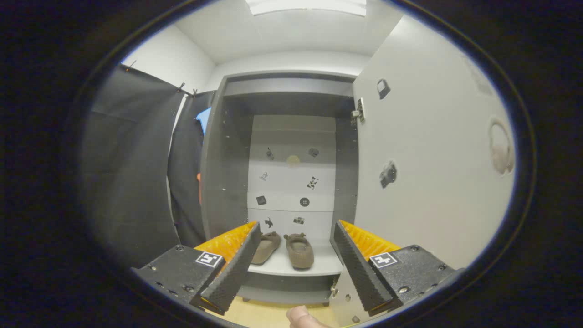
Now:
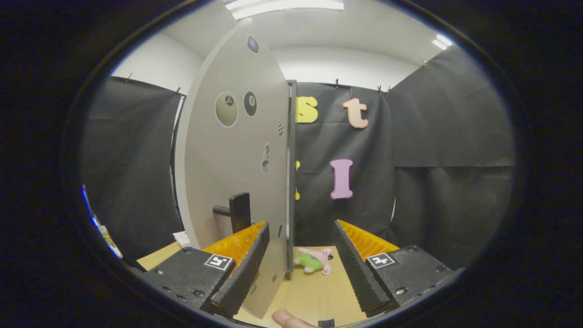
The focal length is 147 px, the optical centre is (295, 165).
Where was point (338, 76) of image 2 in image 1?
hidden
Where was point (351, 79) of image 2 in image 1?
hidden
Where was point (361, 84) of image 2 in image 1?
hidden
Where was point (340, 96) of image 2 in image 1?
hidden
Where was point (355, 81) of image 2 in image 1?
hidden
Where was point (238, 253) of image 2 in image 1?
on the gripper
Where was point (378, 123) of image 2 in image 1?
hidden
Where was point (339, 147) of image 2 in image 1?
hidden
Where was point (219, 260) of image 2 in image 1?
on the gripper
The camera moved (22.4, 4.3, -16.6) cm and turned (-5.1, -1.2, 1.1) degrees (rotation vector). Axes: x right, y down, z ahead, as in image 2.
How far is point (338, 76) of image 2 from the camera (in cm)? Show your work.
Same point in image 1: hidden, so can't triangulate
Estimated depth ≈ 90.7 cm
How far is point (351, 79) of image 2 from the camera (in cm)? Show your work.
Same point in image 1: hidden, so can't triangulate
Estimated depth ≈ 89.1 cm
